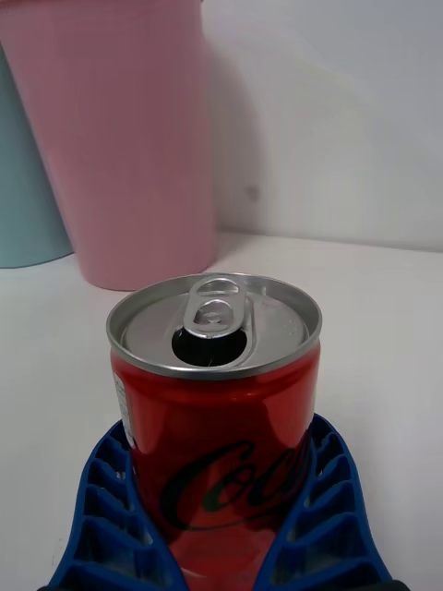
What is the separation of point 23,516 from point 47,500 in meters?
0.011

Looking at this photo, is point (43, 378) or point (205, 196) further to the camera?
point (205, 196)

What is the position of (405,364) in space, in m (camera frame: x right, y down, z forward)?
(0.123, 0.043, 0.236)

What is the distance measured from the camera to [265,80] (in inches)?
13.57

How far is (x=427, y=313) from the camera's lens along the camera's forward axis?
0.279m

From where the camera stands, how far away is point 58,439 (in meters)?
0.207

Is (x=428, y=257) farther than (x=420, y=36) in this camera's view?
Yes

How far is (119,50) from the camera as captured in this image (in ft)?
0.783

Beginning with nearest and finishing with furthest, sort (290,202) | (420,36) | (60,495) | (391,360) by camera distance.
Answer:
(60,495)
(391,360)
(420,36)
(290,202)

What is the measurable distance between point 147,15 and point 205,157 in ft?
0.372

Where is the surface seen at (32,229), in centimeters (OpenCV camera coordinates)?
(-19.7, -7.3, 38.4)

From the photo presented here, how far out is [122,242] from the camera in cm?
31.5

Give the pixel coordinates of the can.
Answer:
(216, 416)

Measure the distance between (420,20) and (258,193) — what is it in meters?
0.196

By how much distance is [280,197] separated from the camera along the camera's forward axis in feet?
1.313

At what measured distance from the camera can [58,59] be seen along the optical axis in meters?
0.239

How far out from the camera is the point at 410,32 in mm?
288

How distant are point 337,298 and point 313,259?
76 millimetres
